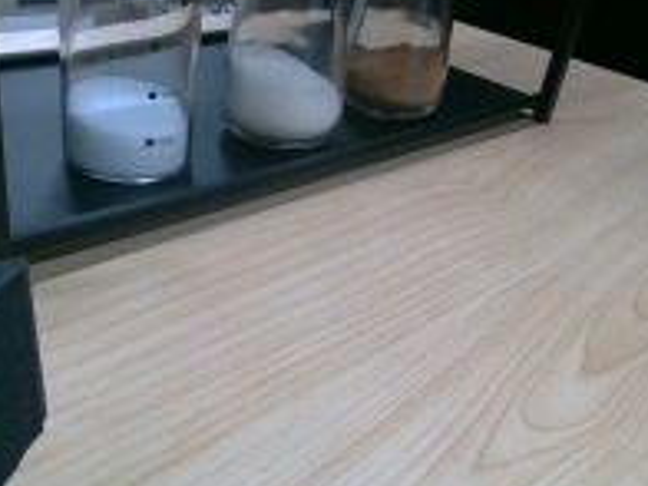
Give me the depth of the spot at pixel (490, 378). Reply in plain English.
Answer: Estimated at 273 mm.
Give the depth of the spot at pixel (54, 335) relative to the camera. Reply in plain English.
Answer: Close to 256 mm.
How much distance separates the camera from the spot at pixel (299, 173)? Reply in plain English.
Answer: 379 mm.
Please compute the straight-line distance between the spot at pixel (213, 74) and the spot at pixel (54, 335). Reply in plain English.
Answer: Best guess: 267 mm.
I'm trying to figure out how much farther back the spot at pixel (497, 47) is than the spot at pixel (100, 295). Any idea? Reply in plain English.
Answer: by 437 mm
